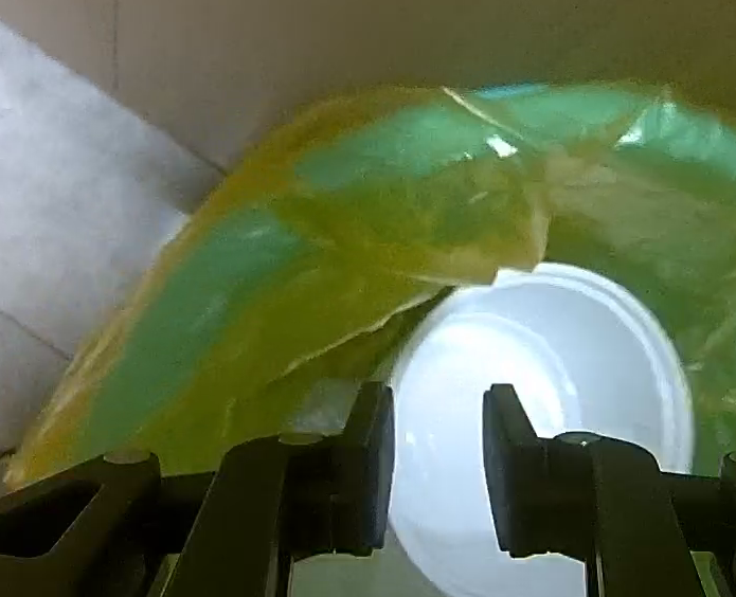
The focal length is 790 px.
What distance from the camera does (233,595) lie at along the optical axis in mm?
71

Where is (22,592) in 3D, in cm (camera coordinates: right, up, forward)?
(-3.3, -2.9, 6.7)

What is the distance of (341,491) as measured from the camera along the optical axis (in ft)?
0.336

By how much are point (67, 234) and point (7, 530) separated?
61.8 cm

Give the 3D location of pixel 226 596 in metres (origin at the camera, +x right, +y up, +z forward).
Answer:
(-0.014, -0.028, 0.071)

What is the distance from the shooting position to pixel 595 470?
101mm

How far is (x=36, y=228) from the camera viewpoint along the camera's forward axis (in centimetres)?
64.3

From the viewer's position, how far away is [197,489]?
0.098 meters

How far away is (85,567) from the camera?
0.073 m

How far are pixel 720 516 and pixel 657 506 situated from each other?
1.3cm

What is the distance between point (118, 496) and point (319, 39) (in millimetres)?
300

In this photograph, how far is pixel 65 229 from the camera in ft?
2.136

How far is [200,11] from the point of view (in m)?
0.388
